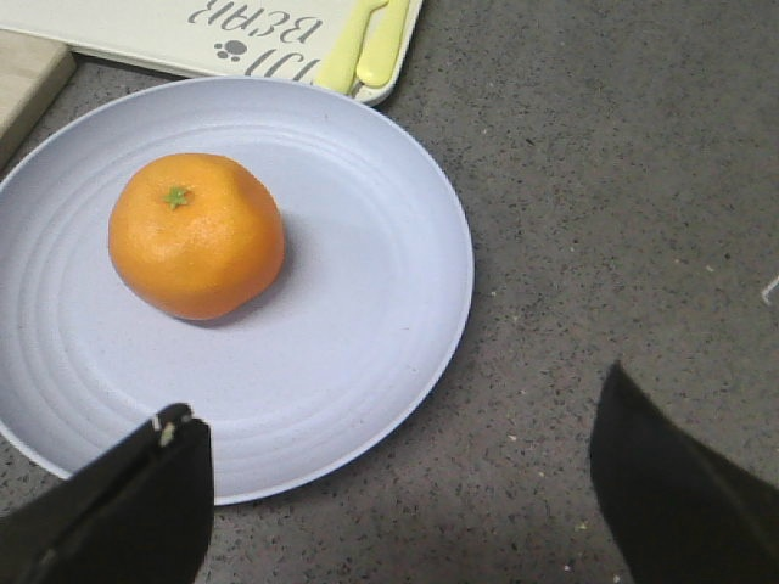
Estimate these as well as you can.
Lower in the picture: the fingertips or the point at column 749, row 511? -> The point at column 749, row 511
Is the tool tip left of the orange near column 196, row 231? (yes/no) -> No
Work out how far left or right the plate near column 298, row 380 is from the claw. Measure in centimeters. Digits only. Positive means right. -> -4.4
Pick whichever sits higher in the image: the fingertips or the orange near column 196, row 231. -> The orange near column 196, row 231
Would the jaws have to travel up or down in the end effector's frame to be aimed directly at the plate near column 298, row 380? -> down
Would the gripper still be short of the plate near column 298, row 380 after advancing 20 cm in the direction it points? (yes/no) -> No
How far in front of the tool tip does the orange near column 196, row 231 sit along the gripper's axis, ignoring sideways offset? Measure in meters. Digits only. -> 0.136
